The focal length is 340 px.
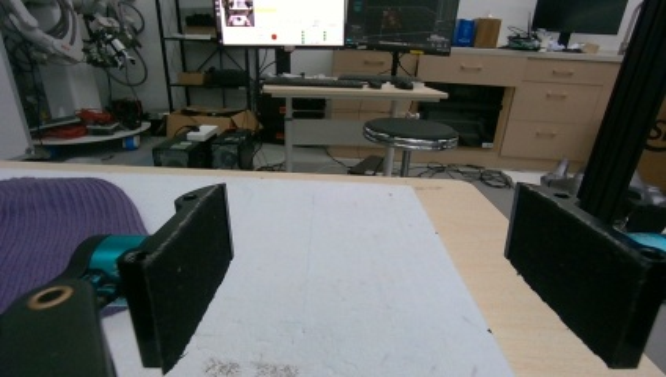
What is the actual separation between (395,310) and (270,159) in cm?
246.7

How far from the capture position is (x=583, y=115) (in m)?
2.446

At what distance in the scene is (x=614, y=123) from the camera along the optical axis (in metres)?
0.924

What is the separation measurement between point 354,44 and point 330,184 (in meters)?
1.513

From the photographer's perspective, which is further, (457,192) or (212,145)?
(212,145)

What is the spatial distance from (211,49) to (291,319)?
3.384 m

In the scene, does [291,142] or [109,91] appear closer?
[291,142]

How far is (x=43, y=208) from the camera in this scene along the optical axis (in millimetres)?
299

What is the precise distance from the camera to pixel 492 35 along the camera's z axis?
231.3 centimetres

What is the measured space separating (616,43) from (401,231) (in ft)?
11.011

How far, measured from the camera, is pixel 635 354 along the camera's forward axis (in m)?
0.066

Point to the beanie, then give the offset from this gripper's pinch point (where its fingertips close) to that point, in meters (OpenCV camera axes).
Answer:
(54,228), offset (-0.241, 0.027, 0.169)

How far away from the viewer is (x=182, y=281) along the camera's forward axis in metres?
0.072

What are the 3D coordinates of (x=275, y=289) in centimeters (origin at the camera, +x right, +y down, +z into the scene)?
(-4.2, 7.4, 24.9)

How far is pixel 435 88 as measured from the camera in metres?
2.522

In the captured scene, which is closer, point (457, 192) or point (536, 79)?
point (457, 192)

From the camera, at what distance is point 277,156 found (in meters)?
2.720

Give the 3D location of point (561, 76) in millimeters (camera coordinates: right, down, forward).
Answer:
(1591, -779, 2363)
